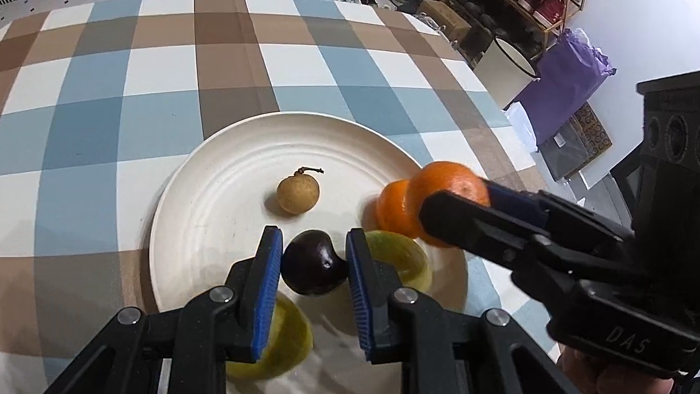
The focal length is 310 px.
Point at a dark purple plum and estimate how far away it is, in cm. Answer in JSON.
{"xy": [312, 263], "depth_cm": 12.1}
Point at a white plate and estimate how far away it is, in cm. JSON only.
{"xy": [222, 184], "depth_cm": 23.2}
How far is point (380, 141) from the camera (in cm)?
28.0
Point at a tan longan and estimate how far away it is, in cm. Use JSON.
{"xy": [298, 189], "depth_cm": 22.4}
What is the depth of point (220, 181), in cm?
23.2
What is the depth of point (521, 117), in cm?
136.7
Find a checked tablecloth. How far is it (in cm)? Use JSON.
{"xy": [72, 123], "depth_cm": 22.7}
